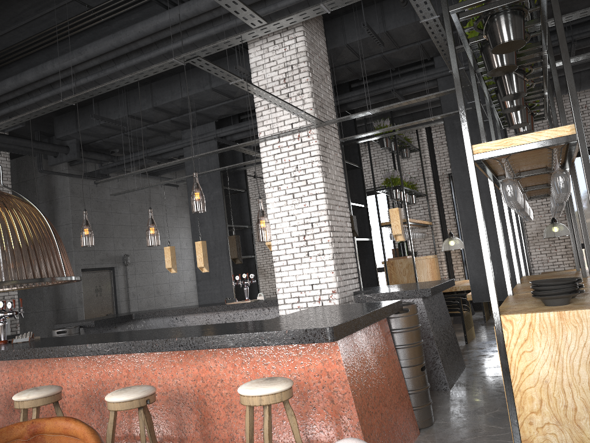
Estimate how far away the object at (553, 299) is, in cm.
303.2
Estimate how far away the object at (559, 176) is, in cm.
325.0
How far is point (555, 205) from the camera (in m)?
5.539
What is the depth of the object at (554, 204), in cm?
471.4
